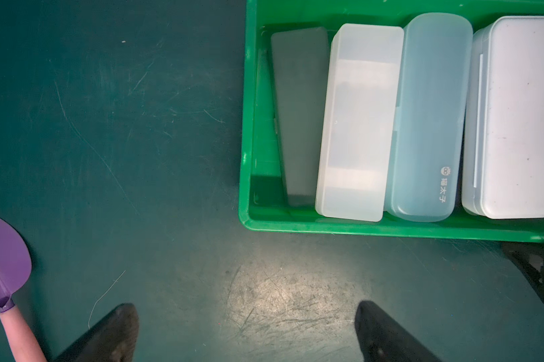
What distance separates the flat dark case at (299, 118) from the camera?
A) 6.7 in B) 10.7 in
B
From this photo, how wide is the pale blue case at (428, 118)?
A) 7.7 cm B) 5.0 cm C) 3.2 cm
A
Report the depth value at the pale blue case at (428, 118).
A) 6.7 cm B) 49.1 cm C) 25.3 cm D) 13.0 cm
C
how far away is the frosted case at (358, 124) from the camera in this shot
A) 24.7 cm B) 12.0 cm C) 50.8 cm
A
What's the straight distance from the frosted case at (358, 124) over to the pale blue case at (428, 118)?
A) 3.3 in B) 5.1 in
A
